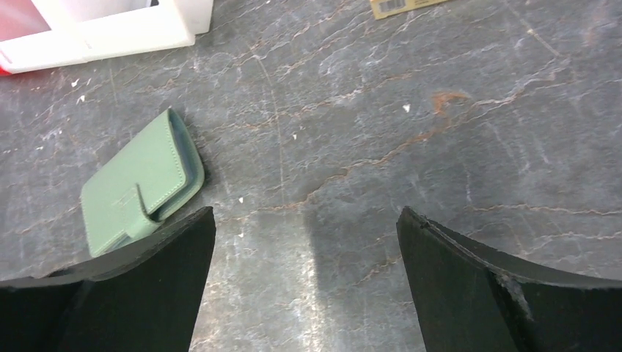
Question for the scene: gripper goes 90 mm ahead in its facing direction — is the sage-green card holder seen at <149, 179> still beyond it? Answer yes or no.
no

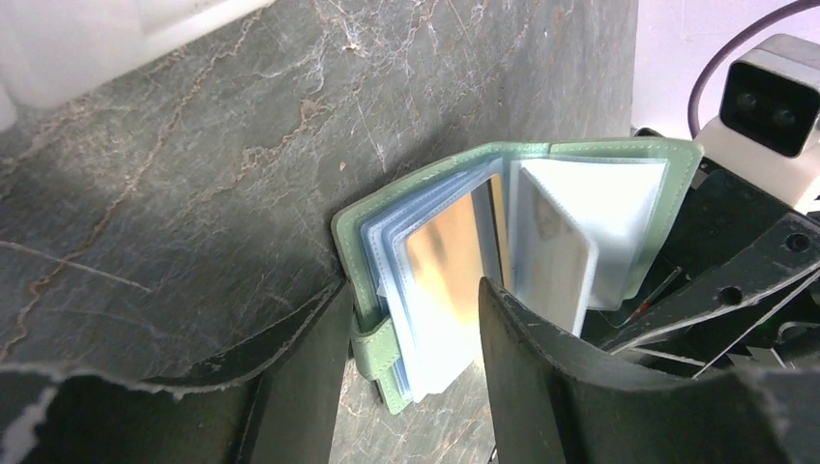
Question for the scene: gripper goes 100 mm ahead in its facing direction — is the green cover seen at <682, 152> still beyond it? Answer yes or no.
no

